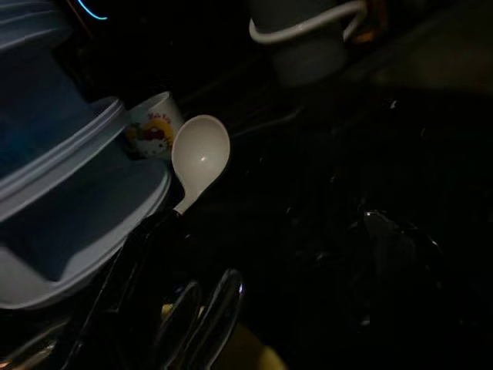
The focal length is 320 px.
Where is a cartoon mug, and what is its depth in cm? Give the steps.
Pixel: (155, 128)
Endpoints: (131, 143), (181, 117)
Span in pixels = sqrt((181 - 131)^2 + (143 - 117)^2) = 56 px
Real span ≈ 7.6 cm
Depth = focal length * real span / span in pixels = 320 * 7.6 / 56 = 43.4 cm
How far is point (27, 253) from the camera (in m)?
0.278
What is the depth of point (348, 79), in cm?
42.3
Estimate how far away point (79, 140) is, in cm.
27.6
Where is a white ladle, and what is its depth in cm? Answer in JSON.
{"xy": [199, 152], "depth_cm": 34.1}
